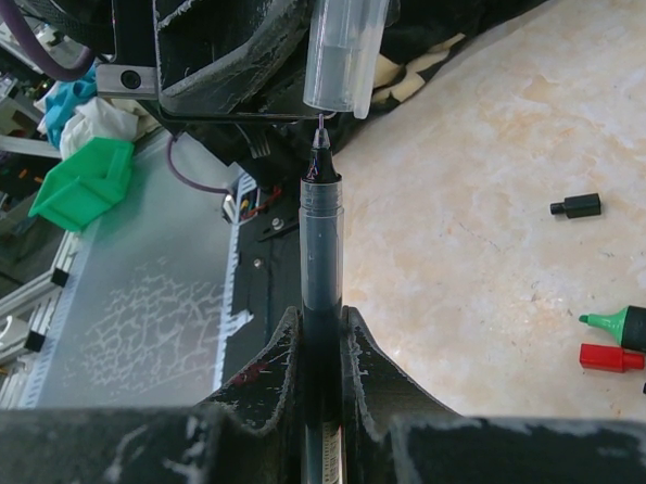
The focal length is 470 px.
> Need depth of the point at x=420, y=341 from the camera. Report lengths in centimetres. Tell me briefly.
The estimated depth of the point at x=420, y=341 from the camera is 36.5 centimeters.
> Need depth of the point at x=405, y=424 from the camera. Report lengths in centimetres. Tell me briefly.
The estimated depth of the point at x=405, y=424 from the camera is 3.4 centimeters.
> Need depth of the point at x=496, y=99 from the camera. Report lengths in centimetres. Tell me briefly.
The estimated depth of the point at x=496, y=99 from the camera is 45.7 centimeters.
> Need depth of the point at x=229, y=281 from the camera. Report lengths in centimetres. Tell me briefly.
The estimated depth of the point at x=229, y=281 from the camera is 54.1 centimeters.
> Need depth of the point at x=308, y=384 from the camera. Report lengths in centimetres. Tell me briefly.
The estimated depth of the point at x=308, y=384 from the camera is 8.6 centimeters.
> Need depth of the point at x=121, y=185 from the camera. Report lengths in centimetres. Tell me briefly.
The estimated depth of the point at x=121, y=185 from the camera is 85.4 centimeters.
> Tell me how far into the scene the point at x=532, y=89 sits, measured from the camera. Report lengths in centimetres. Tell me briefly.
The range from the camera to the point at x=532, y=89 is 43.6 centimeters.
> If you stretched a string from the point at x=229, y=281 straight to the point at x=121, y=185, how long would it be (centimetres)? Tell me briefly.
Straight-line distance, the point at x=229, y=281 to the point at x=121, y=185: 42.9 centimeters.
